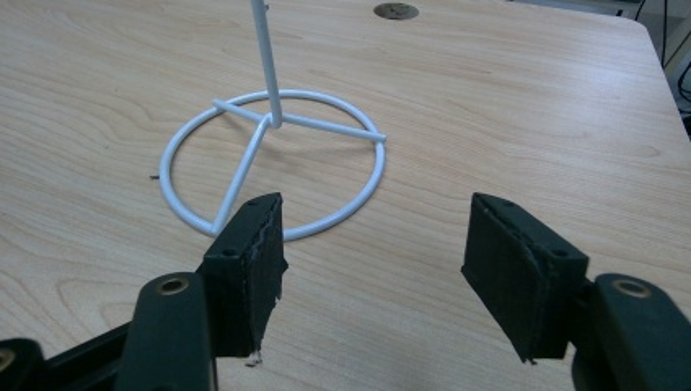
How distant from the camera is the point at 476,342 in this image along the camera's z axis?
5.66 inches

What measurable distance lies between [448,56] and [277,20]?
178 millimetres

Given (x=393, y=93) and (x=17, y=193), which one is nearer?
(x=17, y=193)

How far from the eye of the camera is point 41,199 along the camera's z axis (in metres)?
0.195

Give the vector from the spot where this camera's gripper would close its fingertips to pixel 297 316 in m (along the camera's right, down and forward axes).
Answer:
(-0.029, 0.043, 0.038)

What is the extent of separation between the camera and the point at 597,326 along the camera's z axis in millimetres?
63

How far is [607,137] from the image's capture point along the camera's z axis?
234 millimetres

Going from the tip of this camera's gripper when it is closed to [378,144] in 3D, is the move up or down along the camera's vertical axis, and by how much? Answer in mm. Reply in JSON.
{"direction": "up", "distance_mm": 41}

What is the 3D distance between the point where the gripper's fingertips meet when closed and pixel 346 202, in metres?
0.082

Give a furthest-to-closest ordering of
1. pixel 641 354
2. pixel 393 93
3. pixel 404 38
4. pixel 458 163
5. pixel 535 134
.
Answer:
pixel 404 38
pixel 393 93
pixel 535 134
pixel 458 163
pixel 641 354

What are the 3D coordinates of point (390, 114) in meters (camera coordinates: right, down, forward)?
(0.033, -0.058, 0.249)

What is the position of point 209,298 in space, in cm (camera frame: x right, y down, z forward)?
(-2.6, 2.0, 6.9)

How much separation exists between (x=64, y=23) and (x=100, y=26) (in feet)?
0.133

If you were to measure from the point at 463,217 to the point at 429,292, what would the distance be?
0.050 metres

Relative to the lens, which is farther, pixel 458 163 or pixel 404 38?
pixel 404 38

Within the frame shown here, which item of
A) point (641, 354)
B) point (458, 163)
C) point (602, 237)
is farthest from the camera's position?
point (458, 163)

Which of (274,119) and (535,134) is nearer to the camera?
(274,119)

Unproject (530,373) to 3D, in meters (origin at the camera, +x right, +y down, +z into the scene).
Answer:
(0.072, 0.069, 0.135)

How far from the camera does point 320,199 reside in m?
0.195

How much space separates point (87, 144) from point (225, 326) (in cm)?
22.0

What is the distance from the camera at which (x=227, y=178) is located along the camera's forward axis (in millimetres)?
206

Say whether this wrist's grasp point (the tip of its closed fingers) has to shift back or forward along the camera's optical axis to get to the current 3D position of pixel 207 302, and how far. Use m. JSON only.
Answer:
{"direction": "back", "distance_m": 0.044}

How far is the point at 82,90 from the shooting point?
0.890 feet

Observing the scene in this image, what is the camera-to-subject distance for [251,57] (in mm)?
306

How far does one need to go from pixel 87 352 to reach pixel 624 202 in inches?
9.55

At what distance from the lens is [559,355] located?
0.244ft

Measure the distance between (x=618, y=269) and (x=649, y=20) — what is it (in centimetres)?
138.7
